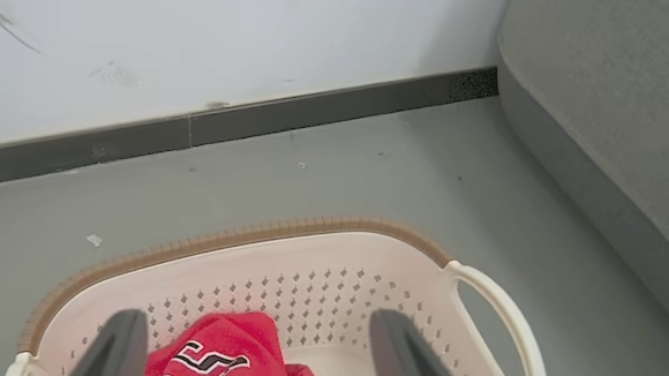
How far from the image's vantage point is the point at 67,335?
33.5 cm

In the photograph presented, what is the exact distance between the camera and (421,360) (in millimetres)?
91

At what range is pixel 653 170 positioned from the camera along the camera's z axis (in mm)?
495

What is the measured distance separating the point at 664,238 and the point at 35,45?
0.58 meters

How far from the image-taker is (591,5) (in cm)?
53.1

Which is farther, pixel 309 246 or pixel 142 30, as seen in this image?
pixel 142 30

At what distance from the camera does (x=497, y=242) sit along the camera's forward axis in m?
0.62

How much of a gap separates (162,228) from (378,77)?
31.8cm

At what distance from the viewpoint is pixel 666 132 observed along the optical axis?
0.48 m

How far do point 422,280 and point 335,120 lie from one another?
1.176 ft

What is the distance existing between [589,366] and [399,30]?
0.40m

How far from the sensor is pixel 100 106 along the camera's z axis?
58.4 cm

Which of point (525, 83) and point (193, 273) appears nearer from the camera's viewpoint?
point (193, 273)

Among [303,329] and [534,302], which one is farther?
[534,302]

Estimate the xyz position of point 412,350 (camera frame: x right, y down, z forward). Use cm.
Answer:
(1.3, 2.7, 9.4)

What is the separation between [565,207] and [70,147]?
55.4 cm

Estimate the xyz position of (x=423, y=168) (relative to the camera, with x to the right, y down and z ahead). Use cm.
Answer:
(10.2, -2.0, 69.1)

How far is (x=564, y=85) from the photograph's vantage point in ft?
1.87

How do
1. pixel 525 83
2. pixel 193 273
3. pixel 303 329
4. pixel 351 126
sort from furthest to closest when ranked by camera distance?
1. pixel 351 126
2. pixel 525 83
3. pixel 303 329
4. pixel 193 273

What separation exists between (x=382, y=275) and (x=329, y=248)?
4.7 centimetres

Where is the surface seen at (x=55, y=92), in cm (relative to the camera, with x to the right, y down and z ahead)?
(-27.9, -9.6, 55.1)

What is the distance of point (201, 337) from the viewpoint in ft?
1.28

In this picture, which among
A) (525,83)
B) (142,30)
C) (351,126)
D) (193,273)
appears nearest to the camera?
(193,273)
